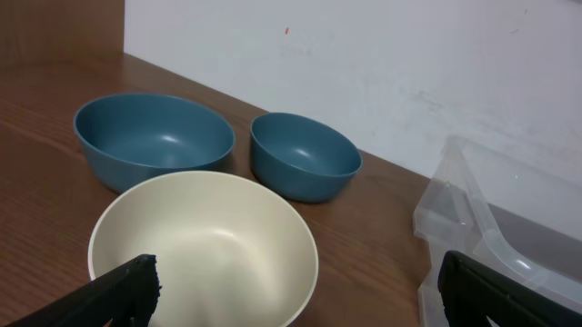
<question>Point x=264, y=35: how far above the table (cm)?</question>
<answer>about 14.3 centimeters</answer>
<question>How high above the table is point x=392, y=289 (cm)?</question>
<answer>about 0.0 centimeters</answer>
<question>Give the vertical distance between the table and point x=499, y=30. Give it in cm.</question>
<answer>about 27.9 centimeters</answer>
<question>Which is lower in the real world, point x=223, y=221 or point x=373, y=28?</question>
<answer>point x=223, y=221</answer>
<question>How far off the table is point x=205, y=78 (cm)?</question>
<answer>about 1.6 centimeters</answer>
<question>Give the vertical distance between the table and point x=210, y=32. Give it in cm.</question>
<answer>about 10.9 centimeters</answer>
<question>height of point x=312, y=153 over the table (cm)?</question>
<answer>about 1.9 centimeters</answer>
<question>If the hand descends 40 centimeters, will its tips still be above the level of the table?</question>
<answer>no</answer>
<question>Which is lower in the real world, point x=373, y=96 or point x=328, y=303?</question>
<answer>point x=328, y=303</answer>
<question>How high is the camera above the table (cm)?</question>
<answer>about 24.6 centimeters</answer>
